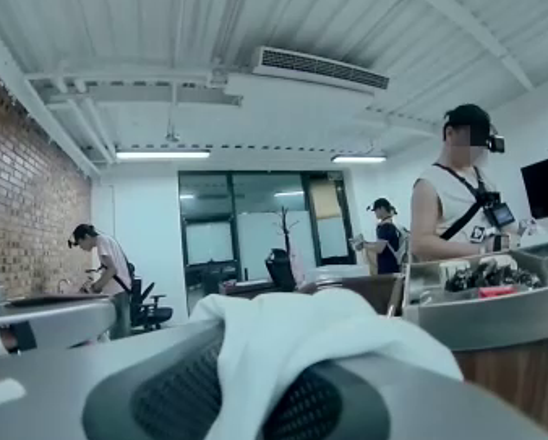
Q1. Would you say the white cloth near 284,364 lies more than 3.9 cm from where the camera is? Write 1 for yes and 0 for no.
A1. 1

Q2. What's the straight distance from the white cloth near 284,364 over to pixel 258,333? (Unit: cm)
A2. 1.7 cm

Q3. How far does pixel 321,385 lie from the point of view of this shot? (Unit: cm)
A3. 7.8 cm

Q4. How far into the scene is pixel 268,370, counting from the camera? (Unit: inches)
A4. 3.5 in

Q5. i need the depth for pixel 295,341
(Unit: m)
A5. 0.097 m

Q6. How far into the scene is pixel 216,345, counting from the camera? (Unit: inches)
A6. 3.8 in

